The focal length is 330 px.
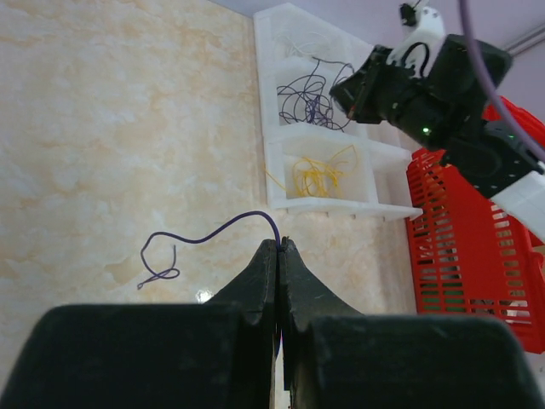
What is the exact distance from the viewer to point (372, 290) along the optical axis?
2.043ft

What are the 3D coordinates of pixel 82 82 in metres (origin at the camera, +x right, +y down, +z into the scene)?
(-0.249, -0.157, 0.420)

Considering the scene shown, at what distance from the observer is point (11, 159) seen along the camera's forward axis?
357mm

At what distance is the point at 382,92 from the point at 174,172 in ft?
0.973

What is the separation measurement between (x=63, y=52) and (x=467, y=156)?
50.0 centimetres

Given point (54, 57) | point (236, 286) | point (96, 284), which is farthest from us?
point (54, 57)

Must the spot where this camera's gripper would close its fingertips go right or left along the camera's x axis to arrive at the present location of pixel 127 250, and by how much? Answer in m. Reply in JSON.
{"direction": "left", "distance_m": 0.182}

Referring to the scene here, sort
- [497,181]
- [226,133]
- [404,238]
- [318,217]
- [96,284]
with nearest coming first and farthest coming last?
[497,181] < [96,284] < [226,133] < [318,217] < [404,238]

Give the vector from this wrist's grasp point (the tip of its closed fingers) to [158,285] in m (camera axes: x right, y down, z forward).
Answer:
(-0.147, 0.080, 0.262)

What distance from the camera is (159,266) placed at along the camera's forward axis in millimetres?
418

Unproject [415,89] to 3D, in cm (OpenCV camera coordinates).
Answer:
(16.4, -13.7, 39.3)

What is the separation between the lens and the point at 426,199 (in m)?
0.689

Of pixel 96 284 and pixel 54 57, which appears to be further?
pixel 54 57

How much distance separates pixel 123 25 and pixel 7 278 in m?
0.364

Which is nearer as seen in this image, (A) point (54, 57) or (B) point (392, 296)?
(A) point (54, 57)

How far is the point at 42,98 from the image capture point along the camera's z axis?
0.390m

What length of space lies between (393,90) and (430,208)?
1.143ft

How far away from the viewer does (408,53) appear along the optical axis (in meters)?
0.410

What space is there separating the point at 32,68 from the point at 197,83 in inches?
8.35

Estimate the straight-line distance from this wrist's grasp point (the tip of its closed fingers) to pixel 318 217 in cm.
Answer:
44.9

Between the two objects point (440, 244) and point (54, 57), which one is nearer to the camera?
point (54, 57)

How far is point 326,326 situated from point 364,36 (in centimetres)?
80.8

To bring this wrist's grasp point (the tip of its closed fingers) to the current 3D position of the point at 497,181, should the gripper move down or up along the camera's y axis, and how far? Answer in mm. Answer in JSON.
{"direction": "up", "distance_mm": 45}

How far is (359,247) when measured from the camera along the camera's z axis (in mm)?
633

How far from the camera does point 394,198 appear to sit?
0.715 meters

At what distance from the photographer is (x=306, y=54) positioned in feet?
2.211

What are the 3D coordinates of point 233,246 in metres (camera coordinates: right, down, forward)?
(-0.063, 0.060, 0.483)
